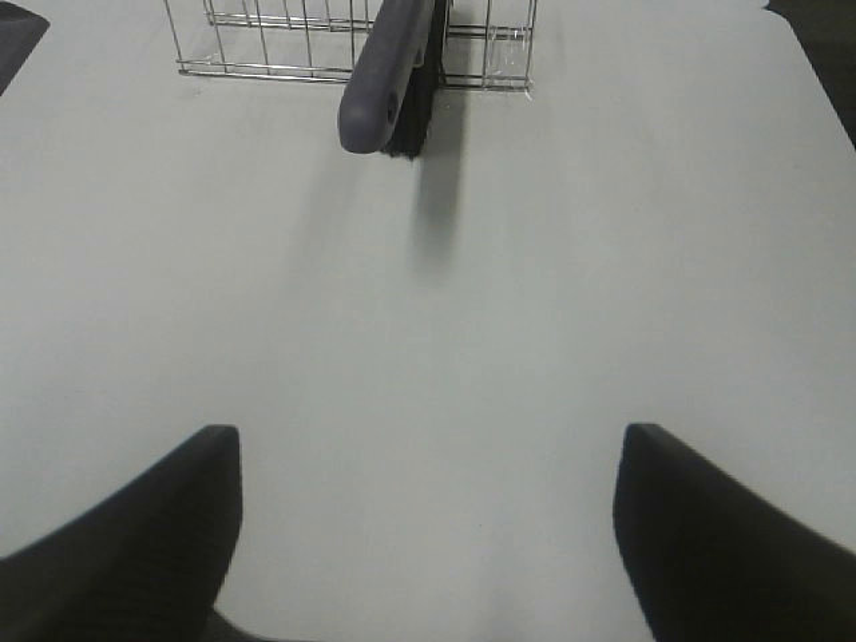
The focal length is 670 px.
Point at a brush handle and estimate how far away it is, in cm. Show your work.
Pixel: (393, 50)
Edges: (358, 62), (407, 83)
Apparent span = √((407 − 358)² + (83 − 62)²) = 53 px
True span ≈ 2.9 cm
Distance from the camera = focal length × true span / apparent span = 670 × 2.9 / 53 = 36.7 cm
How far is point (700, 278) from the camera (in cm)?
44.9
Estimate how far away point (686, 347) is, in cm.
41.5
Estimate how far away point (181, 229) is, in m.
0.46
